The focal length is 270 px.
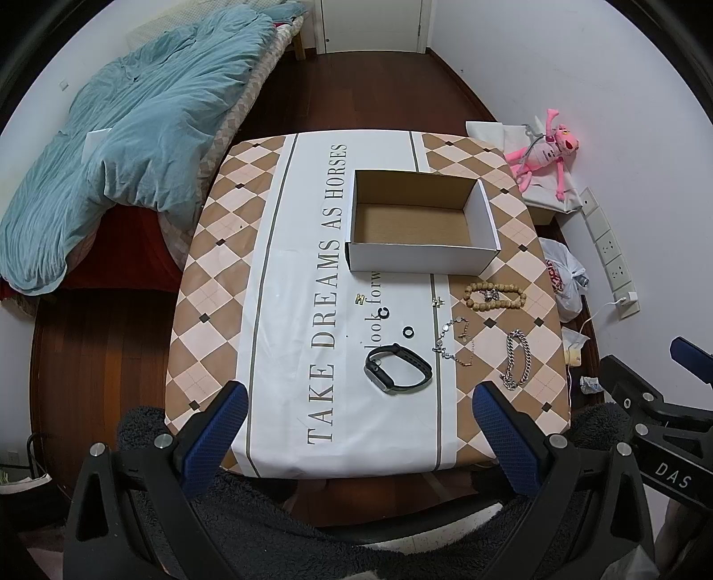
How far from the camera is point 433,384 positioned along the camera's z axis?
0.999ft

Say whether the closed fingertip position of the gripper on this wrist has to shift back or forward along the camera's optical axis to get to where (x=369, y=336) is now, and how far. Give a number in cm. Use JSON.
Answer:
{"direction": "forward", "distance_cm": 19.5}

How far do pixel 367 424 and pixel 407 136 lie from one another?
0.502 meters

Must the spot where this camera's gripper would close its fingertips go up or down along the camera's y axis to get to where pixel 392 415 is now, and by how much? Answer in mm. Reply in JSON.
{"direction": "down", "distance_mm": 93}

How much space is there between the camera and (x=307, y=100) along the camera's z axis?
1246 millimetres

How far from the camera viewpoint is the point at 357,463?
27.4 cm

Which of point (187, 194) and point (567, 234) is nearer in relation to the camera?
point (187, 194)

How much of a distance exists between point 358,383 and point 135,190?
487mm

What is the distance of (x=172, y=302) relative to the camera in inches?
33.22

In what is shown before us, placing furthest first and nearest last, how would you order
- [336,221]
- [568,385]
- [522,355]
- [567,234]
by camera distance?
[567,234] → [568,385] → [336,221] → [522,355]

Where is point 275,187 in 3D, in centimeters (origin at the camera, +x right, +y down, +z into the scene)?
(-13.7, -19.2, 41.3)

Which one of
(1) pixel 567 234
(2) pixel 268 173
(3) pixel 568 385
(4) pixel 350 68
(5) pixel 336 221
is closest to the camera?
(5) pixel 336 221

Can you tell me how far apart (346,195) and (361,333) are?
217mm

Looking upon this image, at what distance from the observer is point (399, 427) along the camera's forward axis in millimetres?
288

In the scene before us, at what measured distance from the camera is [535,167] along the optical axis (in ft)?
2.425

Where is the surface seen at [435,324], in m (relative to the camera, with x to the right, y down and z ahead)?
(0.096, 0.026, 0.330)

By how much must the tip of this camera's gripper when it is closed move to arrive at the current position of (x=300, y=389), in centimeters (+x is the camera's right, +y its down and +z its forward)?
(-6.8, 6.6, 17.4)

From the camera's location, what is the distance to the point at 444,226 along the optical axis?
37.8 cm

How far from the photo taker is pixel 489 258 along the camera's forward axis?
305 millimetres

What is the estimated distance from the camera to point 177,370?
309mm

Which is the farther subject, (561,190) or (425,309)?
(561,190)

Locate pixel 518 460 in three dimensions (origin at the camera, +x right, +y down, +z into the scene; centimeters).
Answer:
(5.2, 5.1, 6.7)

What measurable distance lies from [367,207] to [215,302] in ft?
0.848

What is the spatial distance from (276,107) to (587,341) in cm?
185.6

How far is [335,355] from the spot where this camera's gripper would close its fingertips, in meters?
0.192

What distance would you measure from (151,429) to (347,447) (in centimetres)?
27.1

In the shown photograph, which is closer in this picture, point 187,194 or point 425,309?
point 425,309
